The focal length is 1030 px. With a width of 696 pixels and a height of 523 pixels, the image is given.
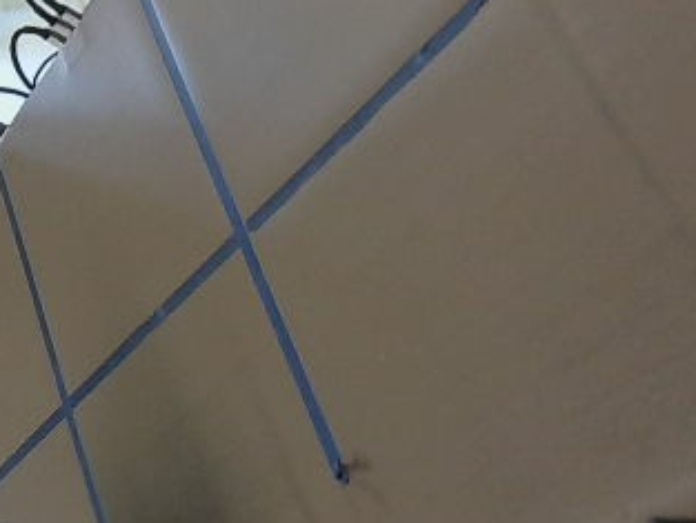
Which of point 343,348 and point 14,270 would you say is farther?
point 14,270

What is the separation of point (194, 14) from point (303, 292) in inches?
8.06

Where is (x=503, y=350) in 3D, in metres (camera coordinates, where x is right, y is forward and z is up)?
(0.072, 0.500, -0.041)

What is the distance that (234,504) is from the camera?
636 millimetres

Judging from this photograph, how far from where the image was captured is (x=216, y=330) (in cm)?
64.6

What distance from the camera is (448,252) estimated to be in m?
0.520

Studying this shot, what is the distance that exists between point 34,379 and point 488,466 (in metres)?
0.433

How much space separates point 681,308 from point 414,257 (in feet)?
0.462

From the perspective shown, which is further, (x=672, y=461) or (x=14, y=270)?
(x=14, y=270)

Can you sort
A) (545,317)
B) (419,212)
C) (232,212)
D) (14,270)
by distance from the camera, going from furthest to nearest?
1. (14,270)
2. (232,212)
3. (419,212)
4. (545,317)

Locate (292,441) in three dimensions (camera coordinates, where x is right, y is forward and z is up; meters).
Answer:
(-0.032, 0.601, -0.102)

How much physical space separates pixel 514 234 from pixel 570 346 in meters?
0.057

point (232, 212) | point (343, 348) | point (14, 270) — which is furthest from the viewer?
point (14, 270)

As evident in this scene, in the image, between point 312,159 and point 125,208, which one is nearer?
point 312,159

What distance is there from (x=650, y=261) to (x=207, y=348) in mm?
302

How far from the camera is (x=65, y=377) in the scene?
774mm

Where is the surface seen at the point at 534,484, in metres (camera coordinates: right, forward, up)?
(0.084, 0.489, -0.100)

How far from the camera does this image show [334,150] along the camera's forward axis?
574mm

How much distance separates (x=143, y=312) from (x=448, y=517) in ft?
0.899

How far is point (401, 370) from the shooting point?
1.779ft

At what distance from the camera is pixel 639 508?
0.455 meters

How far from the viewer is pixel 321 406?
58.4 cm

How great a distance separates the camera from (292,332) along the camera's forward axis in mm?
599
